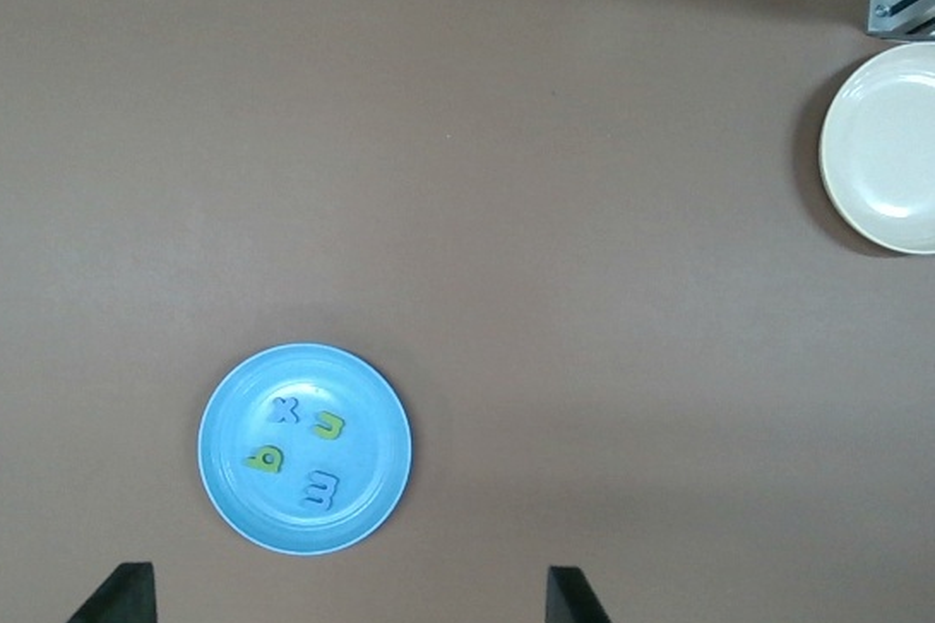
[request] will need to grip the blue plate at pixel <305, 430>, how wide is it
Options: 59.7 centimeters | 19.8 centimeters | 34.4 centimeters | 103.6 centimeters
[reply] 19.8 centimeters
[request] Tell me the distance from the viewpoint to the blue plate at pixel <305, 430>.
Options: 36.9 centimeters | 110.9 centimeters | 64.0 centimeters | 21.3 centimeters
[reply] 64.0 centimeters
